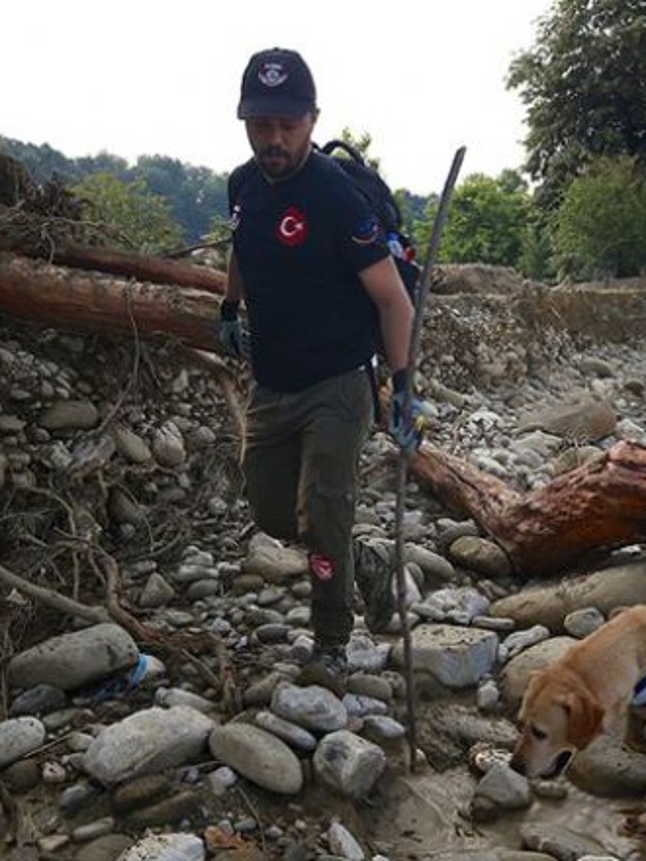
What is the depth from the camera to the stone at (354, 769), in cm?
265.8
